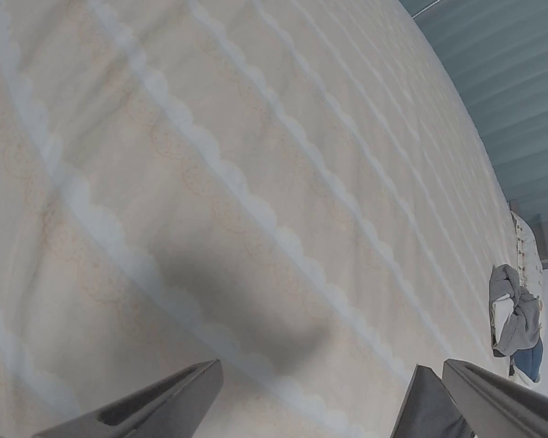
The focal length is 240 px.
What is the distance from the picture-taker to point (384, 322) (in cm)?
19.3

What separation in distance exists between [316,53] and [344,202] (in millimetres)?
185

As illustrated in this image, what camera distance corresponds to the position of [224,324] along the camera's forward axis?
0.424ft

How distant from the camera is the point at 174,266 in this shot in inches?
4.97

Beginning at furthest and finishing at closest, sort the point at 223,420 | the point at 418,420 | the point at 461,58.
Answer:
the point at 461,58 > the point at 418,420 > the point at 223,420

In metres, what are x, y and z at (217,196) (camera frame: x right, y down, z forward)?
(-0.035, -0.014, 0.151)

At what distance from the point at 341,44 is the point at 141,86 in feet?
0.907

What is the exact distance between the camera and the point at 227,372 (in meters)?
0.120

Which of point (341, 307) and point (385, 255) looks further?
point (385, 255)

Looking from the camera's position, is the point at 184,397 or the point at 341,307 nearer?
the point at 184,397

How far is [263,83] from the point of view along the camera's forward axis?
0.195m

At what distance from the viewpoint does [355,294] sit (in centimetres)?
18.4

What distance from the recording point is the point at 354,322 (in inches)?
6.90

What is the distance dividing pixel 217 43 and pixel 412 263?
0.292 m

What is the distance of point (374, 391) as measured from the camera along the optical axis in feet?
0.541

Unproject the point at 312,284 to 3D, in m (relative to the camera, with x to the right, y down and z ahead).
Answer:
(0.027, 0.047, 0.166)

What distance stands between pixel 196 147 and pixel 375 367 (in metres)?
0.222

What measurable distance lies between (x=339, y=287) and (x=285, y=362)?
71 millimetres

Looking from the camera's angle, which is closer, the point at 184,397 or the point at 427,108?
the point at 184,397

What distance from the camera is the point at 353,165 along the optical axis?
22.7 cm

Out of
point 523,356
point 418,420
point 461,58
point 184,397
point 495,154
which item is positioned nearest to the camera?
point 184,397

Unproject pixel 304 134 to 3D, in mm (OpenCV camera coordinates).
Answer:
(24, -73, 204)

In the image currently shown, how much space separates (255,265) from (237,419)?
9.4 cm
